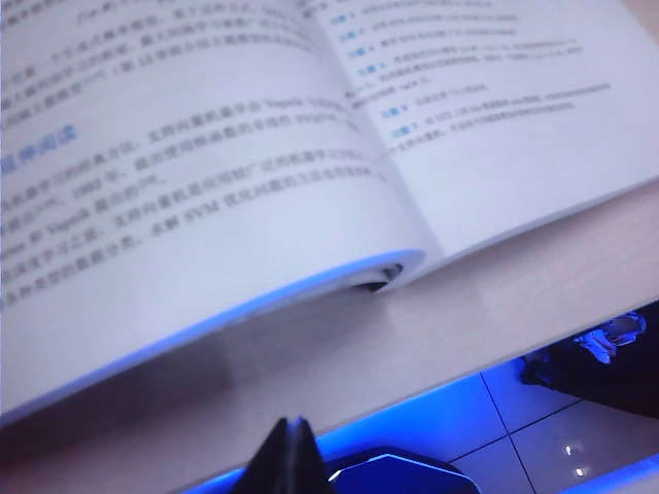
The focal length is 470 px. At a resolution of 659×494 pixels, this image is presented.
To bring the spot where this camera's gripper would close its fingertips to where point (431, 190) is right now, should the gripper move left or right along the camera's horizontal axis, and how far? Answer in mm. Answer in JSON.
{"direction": "right", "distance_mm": 41}

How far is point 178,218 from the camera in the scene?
100 millimetres

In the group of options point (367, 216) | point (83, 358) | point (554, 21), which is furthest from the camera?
point (554, 21)

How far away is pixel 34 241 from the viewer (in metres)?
0.100

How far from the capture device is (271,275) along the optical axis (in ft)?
0.322

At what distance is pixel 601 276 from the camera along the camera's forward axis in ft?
0.577

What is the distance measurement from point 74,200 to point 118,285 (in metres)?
0.023

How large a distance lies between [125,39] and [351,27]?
9.0cm

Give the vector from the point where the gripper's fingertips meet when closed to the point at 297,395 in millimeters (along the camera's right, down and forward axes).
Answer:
(-3, 5, 42)

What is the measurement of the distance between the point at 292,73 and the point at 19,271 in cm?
8.0

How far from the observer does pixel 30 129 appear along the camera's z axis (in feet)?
0.357

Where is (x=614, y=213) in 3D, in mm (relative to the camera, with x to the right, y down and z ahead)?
(111, -14, 189)

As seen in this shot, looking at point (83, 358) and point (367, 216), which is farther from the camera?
point (367, 216)

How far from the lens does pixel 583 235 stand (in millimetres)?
181

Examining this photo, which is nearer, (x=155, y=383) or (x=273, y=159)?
(x=273, y=159)

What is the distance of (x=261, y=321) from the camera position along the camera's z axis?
0.144 meters

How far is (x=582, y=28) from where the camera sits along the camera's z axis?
8.85 inches

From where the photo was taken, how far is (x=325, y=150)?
118mm

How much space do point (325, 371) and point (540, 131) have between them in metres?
0.125

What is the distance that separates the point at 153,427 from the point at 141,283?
2.12 inches

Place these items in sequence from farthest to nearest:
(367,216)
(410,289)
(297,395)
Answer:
(410,289)
(297,395)
(367,216)

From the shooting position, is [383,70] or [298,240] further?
[383,70]

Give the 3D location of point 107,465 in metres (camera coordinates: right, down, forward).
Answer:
(-0.060, 0.057, 0.122)

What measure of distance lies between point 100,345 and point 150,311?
0.036 ft

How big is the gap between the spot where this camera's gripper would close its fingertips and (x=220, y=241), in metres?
0.043

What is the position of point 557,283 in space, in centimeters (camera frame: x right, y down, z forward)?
(8.0, 1.3, 17.1)
